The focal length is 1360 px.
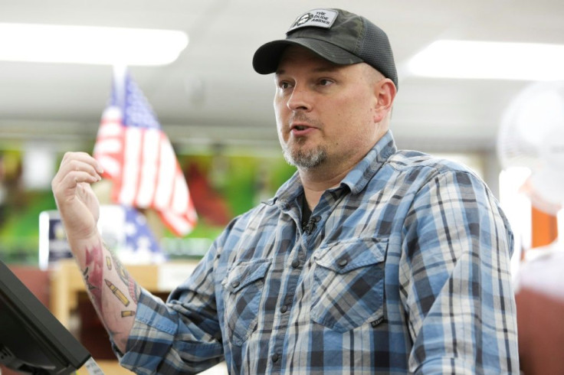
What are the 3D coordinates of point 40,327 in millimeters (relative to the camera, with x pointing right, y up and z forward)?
(-323, -187, 1818)

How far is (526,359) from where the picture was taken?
309cm

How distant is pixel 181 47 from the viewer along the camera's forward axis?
34.8 ft

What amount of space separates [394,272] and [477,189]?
188mm

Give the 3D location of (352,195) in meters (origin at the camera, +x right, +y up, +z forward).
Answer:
(0.13, -0.01, 2.46)

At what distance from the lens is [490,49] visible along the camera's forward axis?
10.6 metres

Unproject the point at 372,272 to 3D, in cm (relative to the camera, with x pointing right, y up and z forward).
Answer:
(15, -14, 221)

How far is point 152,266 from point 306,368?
7.44 feet

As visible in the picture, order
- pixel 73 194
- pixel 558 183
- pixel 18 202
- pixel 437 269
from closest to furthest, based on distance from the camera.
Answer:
pixel 437 269, pixel 73 194, pixel 558 183, pixel 18 202

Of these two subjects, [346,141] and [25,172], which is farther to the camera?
[25,172]

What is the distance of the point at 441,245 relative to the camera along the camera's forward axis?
207cm

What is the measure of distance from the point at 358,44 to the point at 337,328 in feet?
1.94

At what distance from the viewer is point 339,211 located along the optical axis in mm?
2437

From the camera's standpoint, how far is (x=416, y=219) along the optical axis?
2176mm

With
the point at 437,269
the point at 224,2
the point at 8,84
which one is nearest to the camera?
the point at 437,269

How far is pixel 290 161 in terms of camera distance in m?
2.65

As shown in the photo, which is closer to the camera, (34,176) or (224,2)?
(224,2)

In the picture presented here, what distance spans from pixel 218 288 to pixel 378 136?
0.46 m

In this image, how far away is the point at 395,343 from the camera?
2.15 meters

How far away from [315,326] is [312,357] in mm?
57

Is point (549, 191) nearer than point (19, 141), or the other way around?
point (549, 191)

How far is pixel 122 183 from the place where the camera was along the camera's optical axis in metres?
6.26

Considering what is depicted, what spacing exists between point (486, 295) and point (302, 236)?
1.88 feet
